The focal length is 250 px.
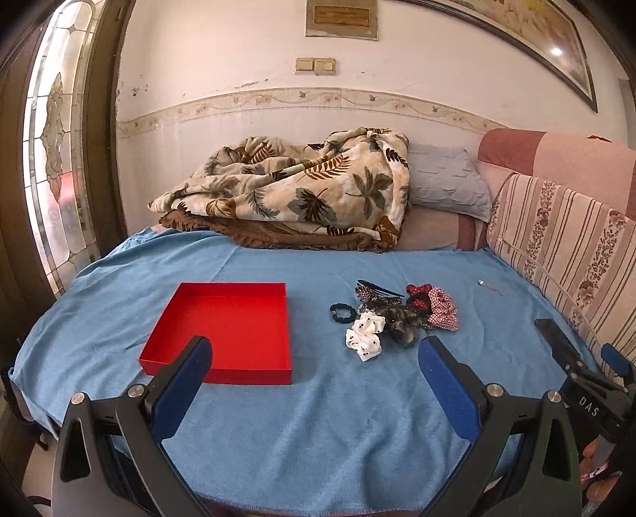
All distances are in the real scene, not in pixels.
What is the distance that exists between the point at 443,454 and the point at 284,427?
0.208 meters

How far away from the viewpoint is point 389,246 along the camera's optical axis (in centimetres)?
78.1

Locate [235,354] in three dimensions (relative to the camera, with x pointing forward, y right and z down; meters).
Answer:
(0.366, -0.131, 0.143)

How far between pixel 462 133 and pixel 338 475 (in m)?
1.295

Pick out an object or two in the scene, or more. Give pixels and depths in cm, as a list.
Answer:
- dark hair clip (377,288): 49.5 cm
- grey pillow (445,183): 72.6 cm
- red checked scrunchie (444,308): 43.3 cm
- leaf-print blanket (302,190): 70.5 cm
- empty red tray (222,330): 41.1 cm
- dark patterned scrunchie (401,325): 39.6 cm

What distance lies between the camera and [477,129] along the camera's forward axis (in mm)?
865

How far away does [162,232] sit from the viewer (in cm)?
73.8

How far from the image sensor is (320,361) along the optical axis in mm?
369

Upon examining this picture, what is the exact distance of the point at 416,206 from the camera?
2.528 ft

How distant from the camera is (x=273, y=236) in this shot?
0.760 meters

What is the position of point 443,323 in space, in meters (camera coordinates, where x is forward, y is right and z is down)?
(0.420, 0.246, 0.109)

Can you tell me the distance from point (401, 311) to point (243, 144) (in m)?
0.880

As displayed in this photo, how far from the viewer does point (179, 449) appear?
0.671 ft

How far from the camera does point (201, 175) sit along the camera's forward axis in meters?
0.867

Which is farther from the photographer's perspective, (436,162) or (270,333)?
(436,162)

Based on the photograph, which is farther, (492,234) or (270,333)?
(492,234)

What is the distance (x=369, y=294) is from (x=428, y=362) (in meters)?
0.395

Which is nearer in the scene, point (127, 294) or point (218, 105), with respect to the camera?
point (127, 294)
